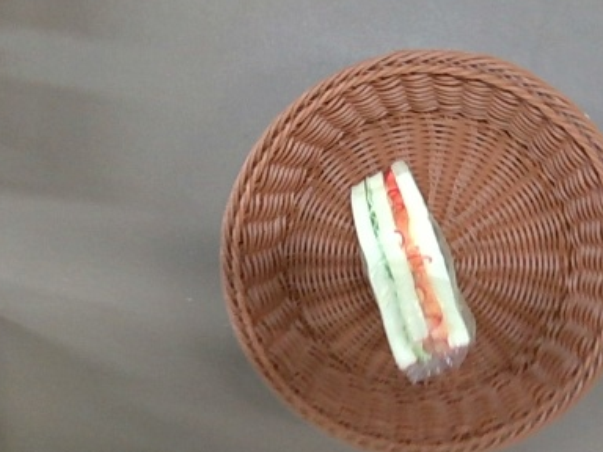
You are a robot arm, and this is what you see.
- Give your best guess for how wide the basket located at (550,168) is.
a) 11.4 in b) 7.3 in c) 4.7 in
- a
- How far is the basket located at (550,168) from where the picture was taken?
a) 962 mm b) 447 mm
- b
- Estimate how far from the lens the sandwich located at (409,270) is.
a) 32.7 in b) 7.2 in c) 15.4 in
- c
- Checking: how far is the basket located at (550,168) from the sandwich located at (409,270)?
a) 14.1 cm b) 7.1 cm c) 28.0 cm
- a
